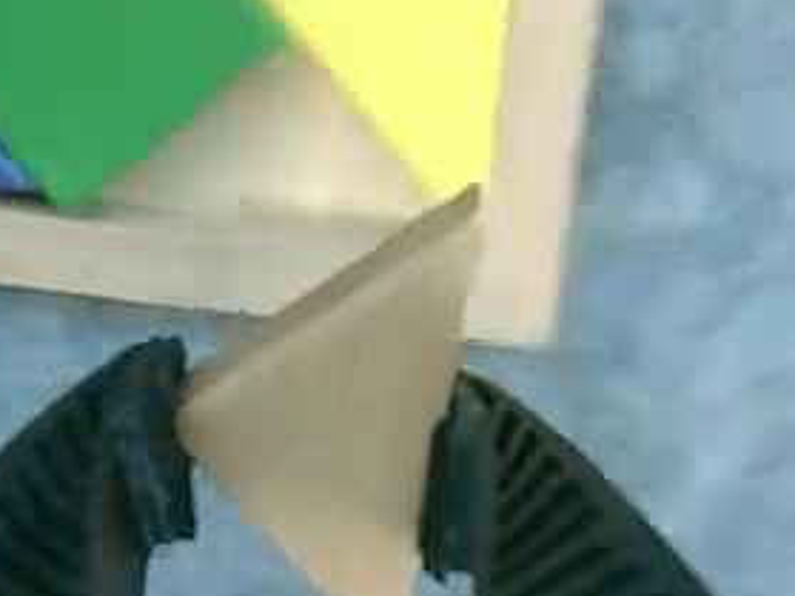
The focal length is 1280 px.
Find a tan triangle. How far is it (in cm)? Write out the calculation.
Position in the image: (314, 414)
Opposite edges: (193, 381), (433, 426)
Size in the image = sqrt((433 - 193)**2 + (426 - 381)**2) = 244 px
Physical size ~ 2.2 cm
Distance = focal length * physical size / size in the image = 1280 * 2.2 / 244 = 11.5 cm
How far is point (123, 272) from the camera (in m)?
0.16
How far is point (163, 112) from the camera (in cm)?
15.0
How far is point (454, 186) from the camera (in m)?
0.15
